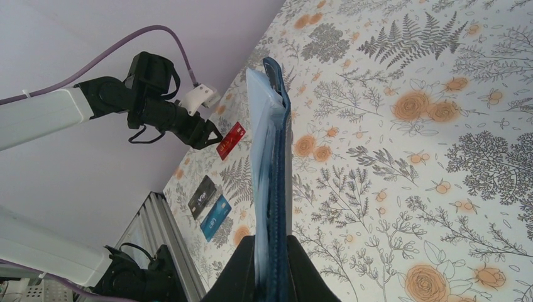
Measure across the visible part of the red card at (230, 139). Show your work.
Real span ≈ 8.3 cm
Endpoints: (219, 154), (241, 126)
Apparent span = √((241 − 219)² + (154 − 126)²) = 36 px
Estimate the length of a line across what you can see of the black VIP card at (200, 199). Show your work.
Real span ≈ 8.6 cm
Endpoints: (192, 213), (211, 181)
Apparent span = √((211 − 192)² + (213 − 181)²) = 37 px
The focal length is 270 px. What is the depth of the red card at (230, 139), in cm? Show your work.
Distance = focal length × real span ÷ apparent span = 270 × 8.3 ÷ 36 = 62.2 cm
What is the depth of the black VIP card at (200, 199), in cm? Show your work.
Distance = focal length × real span ÷ apparent span = 270 × 8.6 ÷ 37 = 62.8 cm
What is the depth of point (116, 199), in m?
0.74
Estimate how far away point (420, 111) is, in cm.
35.1
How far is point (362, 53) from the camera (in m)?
0.46
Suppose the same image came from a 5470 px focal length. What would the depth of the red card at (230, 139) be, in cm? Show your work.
Distance = focal length × real span ÷ apparent span = 5470 × 8.3 ÷ 36 = 1261.1 cm
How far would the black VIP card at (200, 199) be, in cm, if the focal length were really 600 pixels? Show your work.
Distance = focal length × real span ÷ apparent span = 600 × 8.6 ÷ 37 = 139.5 cm
